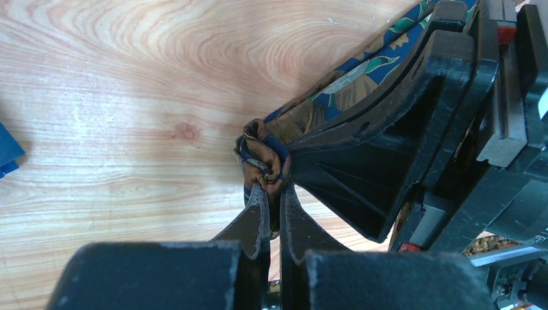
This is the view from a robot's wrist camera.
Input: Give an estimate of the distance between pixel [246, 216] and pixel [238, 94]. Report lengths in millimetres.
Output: About 103mm
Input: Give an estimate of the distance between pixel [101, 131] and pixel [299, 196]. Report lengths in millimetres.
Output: About 137mm
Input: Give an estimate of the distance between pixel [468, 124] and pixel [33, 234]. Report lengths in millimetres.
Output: About 205mm
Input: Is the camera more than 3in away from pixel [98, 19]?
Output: Yes
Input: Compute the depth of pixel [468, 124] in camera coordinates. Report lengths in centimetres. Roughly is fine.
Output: About 8cm
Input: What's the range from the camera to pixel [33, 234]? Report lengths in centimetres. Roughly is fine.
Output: About 15cm
